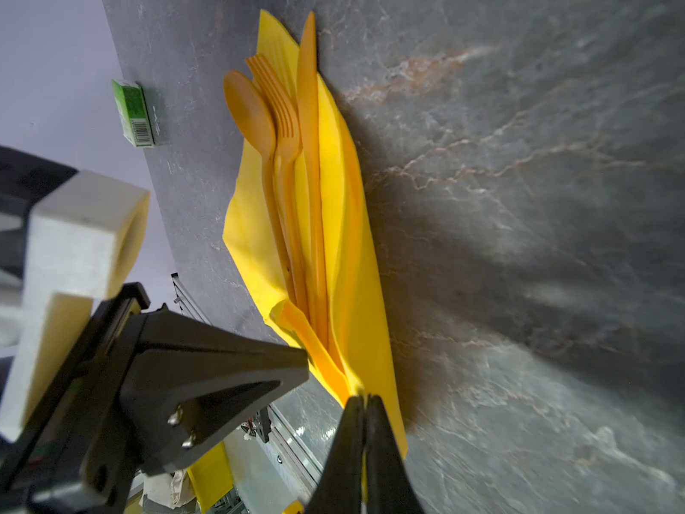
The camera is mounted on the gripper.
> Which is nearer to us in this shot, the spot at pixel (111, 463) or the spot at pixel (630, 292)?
The spot at pixel (630, 292).
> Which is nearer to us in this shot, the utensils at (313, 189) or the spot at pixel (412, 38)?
The spot at pixel (412, 38).
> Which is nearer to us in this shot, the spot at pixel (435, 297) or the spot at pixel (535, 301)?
The spot at pixel (535, 301).
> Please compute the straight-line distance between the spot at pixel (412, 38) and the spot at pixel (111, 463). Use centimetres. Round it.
18 cm.
